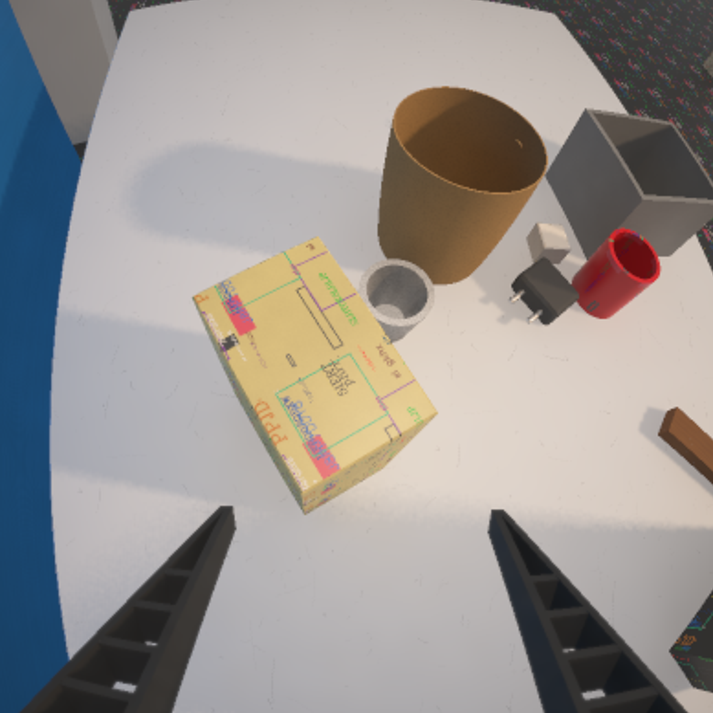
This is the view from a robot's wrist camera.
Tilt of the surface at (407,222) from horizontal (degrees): 87
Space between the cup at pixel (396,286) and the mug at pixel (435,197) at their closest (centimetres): 1.3
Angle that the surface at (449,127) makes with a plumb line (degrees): 2
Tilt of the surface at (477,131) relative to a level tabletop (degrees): 89
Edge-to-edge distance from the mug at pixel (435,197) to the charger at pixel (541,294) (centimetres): 2.6
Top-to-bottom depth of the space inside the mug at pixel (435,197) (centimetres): 10.5
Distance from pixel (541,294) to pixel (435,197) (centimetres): 12.0
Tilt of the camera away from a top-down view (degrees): 23
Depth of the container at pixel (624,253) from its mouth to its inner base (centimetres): 5.7
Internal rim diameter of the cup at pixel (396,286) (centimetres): 3.7
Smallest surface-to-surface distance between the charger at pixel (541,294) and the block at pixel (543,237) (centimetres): 0.6
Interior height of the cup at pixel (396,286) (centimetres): 3.9
